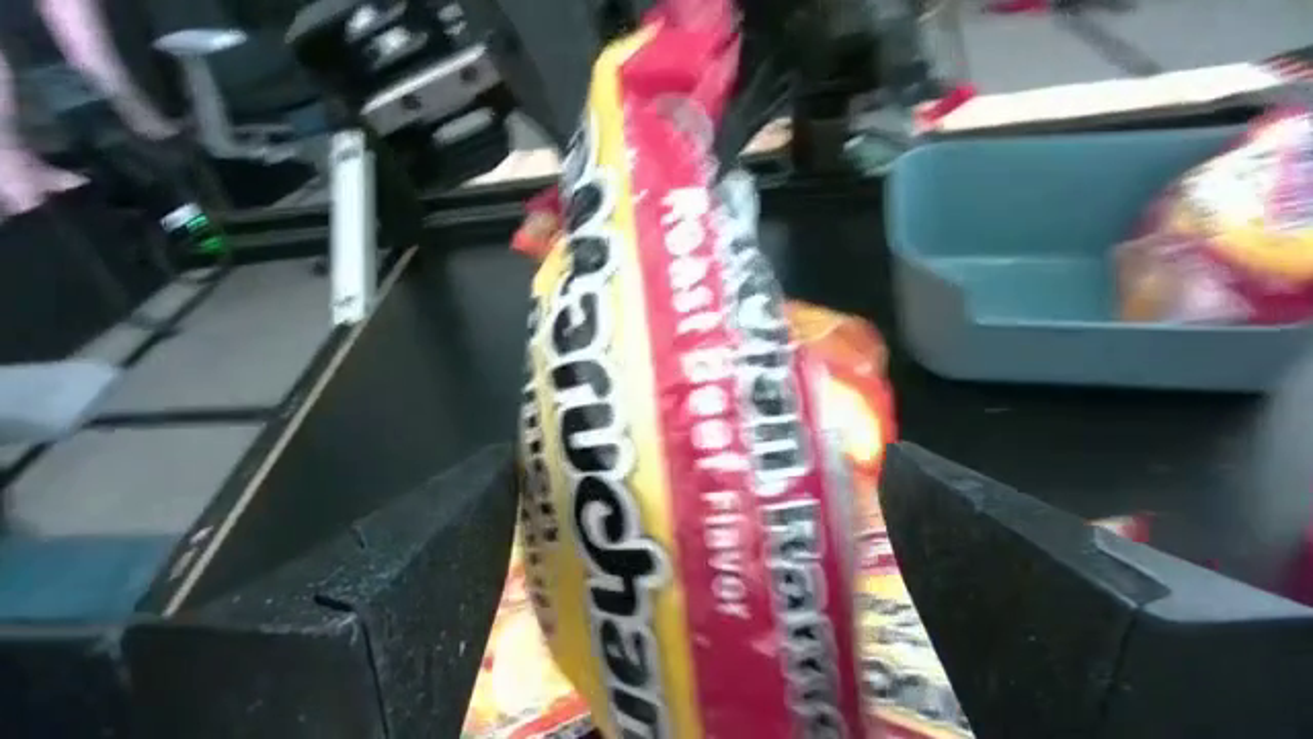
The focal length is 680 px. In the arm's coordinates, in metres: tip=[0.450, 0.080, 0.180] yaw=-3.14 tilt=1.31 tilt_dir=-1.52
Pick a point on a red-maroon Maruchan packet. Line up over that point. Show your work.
Red-maroon Maruchan packet: at (690, 542)
Spot straight below the gripper: (723, 482)
Gap right in the image: about -0.004 m
Gap up in the image: about -0.020 m
Image right, in the arm's axes = (cos(yaw), sin(yaw)) = (cos(-3.14), sin(-3.14)) = (-1.000, -0.002)
Image up, in the arm's axes = (-sin(yaw), cos(yaw)) = (0.002, -1.000)
Move = gap right * image right + gap up * image up = -0.004 * (-1.000, -0.002) + (-0.020) * (0.002, -1.000) = (0.004, 0.020) m
Target = tip + move = (0.450, 0.080) + (0.004, 0.020) = (0.454, 0.100) m
Distance to move = sqrt(0.004^2 + 0.020^2) = 0.02040 m
Lined up already (within 0.02 m)? 0.02040 >= 0.02, so no
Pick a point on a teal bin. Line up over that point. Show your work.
Teal bin: at (1014, 208)
Spot straight below the gripper: (723, 482)
Gap right in the image: about 0.185 m
Gap up in the image: about 0.308 m
Image right, in the arm's axes = (cos(yaw), sin(yaw)) = (cos(-3.14), sin(-3.14)) = (-1.000, -0.002)
Image up, in the arm's axes = (-sin(yaw), cos(yaw)) = (0.002, -1.000)
Move = gap right * image right + gap up * image up = 0.185 * (-1.000, -0.002) + 0.308 * (0.002, -1.000) = (-0.184, -0.308) m
Target = tip + move = (0.450, 0.080) + (-0.184, -0.308) = (0.266, -0.228) m
Distance to move = sqrt((-0.184)^2 + (-0.308)^2) = 0.359 m
Lined up already (within 0.02 m)? 0.359 >= 0.02, so no
